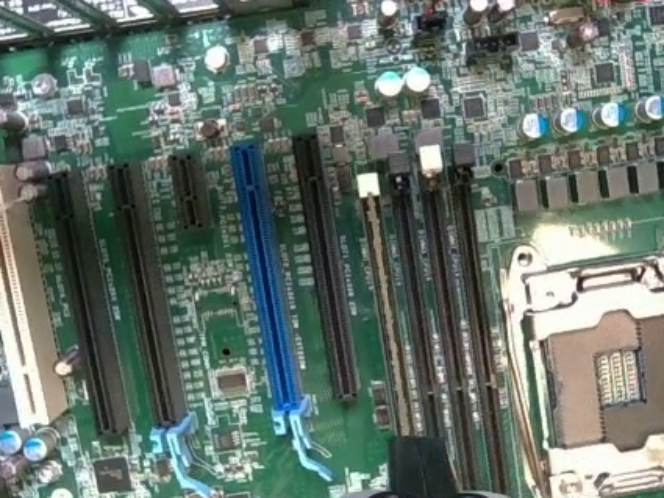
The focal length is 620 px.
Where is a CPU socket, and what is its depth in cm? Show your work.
Location: (617, 372)
Endpoints: (606, 265), (632, 493)
Apparent size = √((632 − 606)² + (493 − 265)²) = 229 px
Real size ≈ 8.3 cm
Depth = focal length × real size / apparent size = 620 × 8.3 / 229 = 22.5 cm
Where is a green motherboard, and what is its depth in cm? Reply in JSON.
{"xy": [135, 103], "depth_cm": 20.8}
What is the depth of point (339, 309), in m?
0.21
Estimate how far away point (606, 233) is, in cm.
21.5
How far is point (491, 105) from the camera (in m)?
0.21
